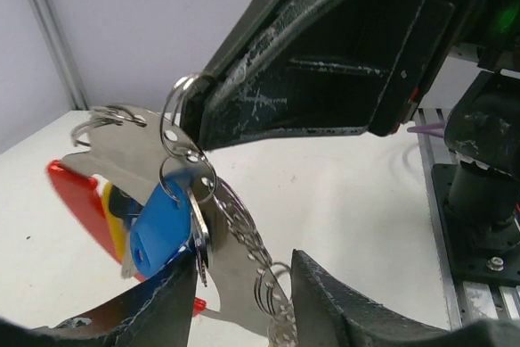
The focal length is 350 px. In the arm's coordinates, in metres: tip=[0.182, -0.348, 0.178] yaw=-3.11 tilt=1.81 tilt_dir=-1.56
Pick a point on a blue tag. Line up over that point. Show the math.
Blue tag: pixel (161, 227)
Spot straight below the gripper: (244, 257)
Gap right in the picture ~ -0.025 m
Gap up in the picture ~ -0.014 m, ignoring height (the point only appears above the landing spot because of the viewpoint)
Picture right, in the arm's axes = (cos(yaw), sin(yaw)) = (cos(-3.11), sin(-3.11)) = (-1.000, -0.032)
Picture up, in the arm's axes = (-sin(yaw), cos(yaw)) = (0.032, -1.000)
Move = gap right * picture right + gap up * picture up = -0.025 * (-1.000, -0.032) + (-0.014) * (0.032, -1.000) = (0.025, 0.015) m
Goal = tip + move = (0.182, -0.348) + (0.025, 0.015) = (0.207, -0.333) m
Distance to move = sqrt(0.025**2 + 0.015**2) = 0.029 m
Already lined up (within 0.02 m)? 0.029 >= 0.02, so no
